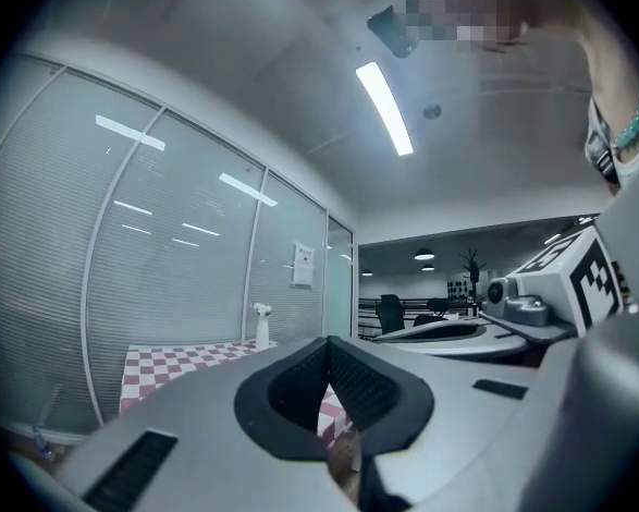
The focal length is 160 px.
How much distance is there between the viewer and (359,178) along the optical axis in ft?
8.706

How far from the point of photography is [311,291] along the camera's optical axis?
6.236 feet

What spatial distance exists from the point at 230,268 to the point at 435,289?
4.484m

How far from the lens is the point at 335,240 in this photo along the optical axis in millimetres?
2499

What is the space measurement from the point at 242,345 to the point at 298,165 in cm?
202.6

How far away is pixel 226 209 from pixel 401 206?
9.032 feet

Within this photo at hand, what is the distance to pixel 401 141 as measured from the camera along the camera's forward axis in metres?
1.486

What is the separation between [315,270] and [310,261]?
5.01 inches

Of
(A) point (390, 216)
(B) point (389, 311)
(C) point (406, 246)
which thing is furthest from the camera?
(C) point (406, 246)

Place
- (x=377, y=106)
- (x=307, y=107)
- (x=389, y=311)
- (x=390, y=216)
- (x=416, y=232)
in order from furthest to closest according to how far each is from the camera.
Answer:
1. (x=390, y=216)
2. (x=416, y=232)
3. (x=389, y=311)
4. (x=307, y=107)
5. (x=377, y=106)

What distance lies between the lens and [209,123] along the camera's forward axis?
1.023 m

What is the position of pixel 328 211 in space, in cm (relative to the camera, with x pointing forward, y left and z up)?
(232.9, -12.5, 64.1)

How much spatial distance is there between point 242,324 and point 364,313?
8.763 ft

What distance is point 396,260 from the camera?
4210 mm

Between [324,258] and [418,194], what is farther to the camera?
[418,194]

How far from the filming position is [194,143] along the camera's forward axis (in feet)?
3.108

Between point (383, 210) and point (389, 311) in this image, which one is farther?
point (383, 210)

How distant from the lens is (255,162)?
4.626ft

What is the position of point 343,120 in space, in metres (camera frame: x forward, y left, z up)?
(1.675, -0.288, 1.684)

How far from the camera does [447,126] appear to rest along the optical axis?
1.398 metres

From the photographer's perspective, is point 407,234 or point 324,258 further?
point 407,234

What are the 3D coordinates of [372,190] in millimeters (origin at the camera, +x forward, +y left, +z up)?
(2875, -1001, 1242)

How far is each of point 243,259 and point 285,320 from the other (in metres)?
0.726
